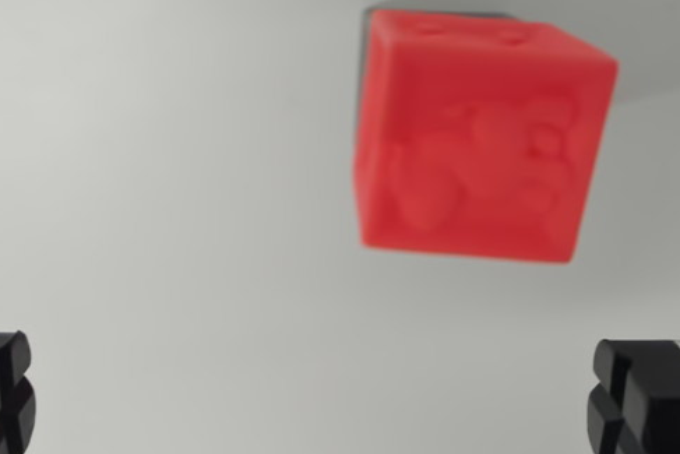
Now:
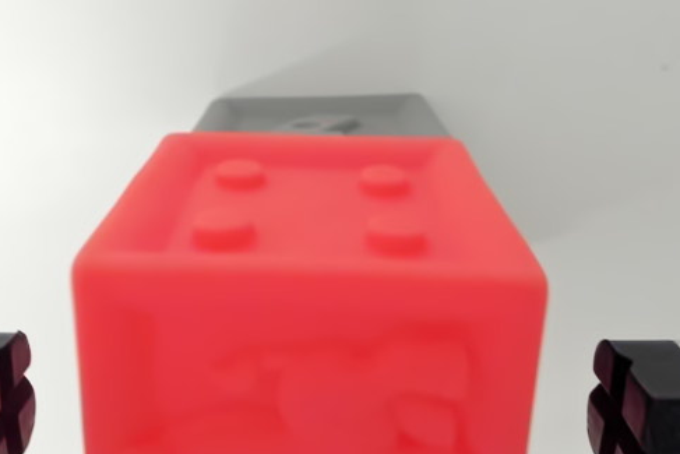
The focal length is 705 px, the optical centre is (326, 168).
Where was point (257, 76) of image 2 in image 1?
out of view
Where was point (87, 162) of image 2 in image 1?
[272, 48]
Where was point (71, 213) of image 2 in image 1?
[257, 83]
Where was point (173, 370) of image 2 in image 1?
[430, 101]
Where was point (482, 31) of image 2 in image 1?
out of view
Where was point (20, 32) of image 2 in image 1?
out of view
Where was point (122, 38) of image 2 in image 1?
out of view
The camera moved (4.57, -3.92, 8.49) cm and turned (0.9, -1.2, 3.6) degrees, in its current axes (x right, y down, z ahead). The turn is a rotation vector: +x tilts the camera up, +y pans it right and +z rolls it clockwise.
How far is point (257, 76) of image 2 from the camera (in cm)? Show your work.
Match in image 1: out of view, so can't triangulate
Estimated depth ≈ 18.1 cm
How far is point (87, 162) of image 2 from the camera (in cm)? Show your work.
Match in image 1: (272, 48)
Lens distortion: small
With the camera's turn undone = (272, 48) rotated by (-0.9, 1.2, -3.6) degrees = (280, 63)
Shift in x = 280 - 87 = 193 px
Pixels from centre = 280 - 326 = -46 px
Depth = (focal length · move right - pixels from centre · move ahead) / shift = (705 · 4.57 - (-46) · 8.49) / 193 = (3221.85 - (-390.54)) / 193 = 3612.39 / 193 = 18.7 cm
